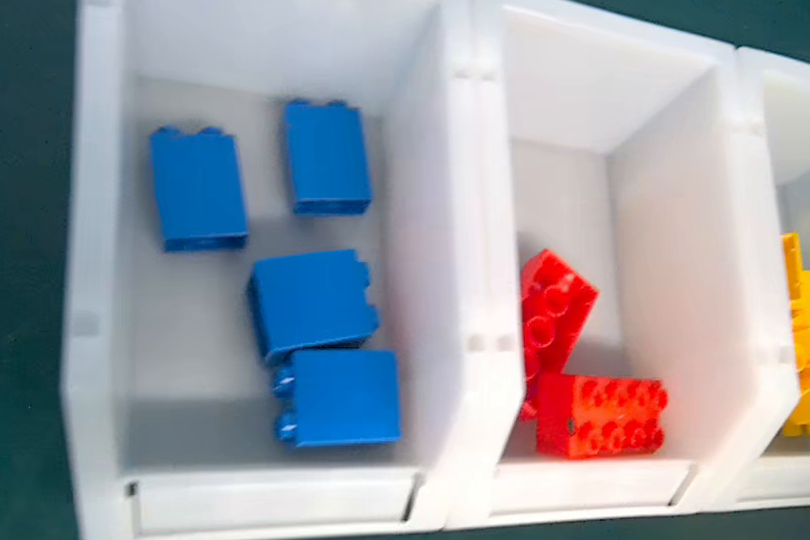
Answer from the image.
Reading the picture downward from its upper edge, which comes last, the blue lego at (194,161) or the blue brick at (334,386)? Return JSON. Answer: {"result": "the blue brick"}
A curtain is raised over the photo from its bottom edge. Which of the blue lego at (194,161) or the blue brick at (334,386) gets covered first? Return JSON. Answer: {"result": "the blue brick"}
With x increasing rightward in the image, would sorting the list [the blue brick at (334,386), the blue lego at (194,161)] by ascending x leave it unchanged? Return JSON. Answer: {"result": "no"}
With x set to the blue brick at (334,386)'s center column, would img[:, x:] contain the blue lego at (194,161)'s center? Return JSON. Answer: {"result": "no"}
